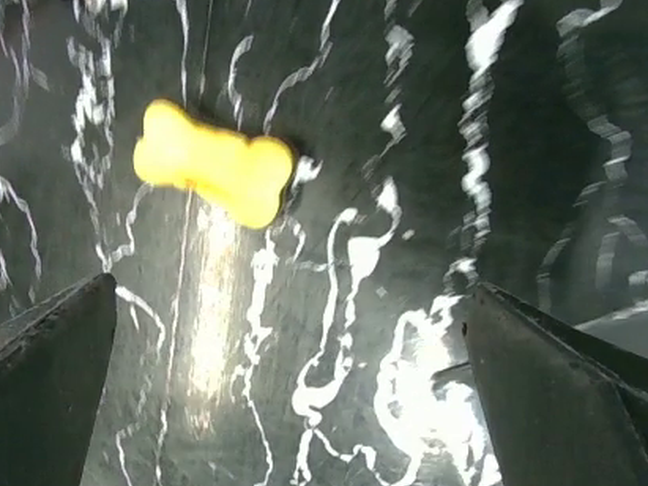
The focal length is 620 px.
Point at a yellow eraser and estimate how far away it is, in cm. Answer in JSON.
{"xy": [242, 174], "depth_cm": 27.2}
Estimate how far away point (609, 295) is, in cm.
25.8
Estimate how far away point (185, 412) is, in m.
0.319
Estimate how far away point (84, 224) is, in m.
0.320
